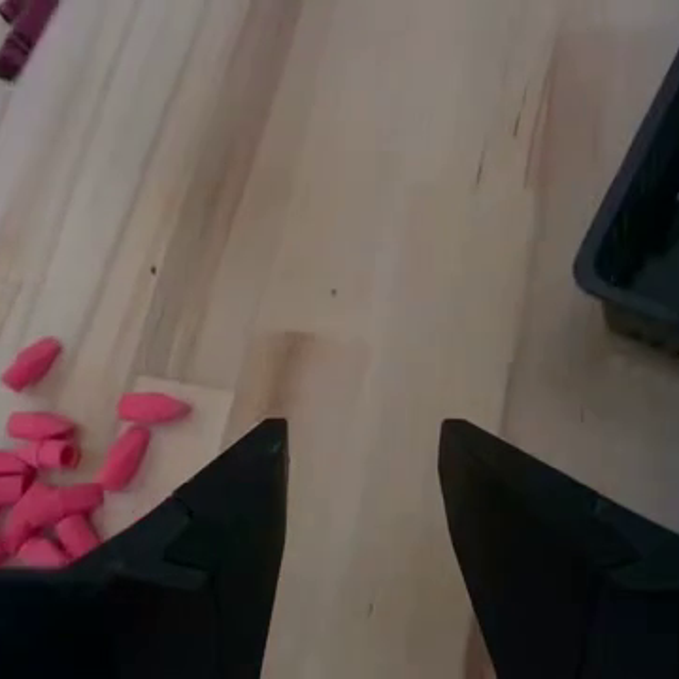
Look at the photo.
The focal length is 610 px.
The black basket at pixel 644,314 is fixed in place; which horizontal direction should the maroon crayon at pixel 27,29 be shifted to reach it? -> right
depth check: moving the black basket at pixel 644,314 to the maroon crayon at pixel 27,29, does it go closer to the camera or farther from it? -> farther
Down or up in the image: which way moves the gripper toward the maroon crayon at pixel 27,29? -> up
